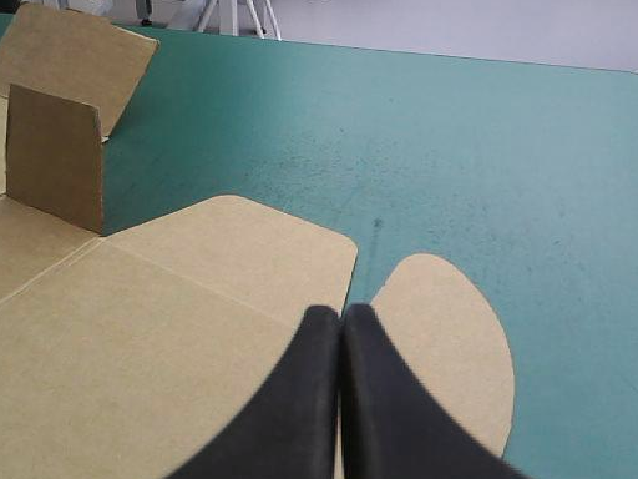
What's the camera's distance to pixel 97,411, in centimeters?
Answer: 31.7
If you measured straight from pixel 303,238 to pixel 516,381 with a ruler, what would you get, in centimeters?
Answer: 16.7
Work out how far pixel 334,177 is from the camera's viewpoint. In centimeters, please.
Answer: 50.2
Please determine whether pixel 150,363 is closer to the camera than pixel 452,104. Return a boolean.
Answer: true
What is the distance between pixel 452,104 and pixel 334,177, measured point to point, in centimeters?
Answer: 20.3
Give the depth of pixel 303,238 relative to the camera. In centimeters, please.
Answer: 43.6
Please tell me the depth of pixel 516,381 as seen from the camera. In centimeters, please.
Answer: 35.4
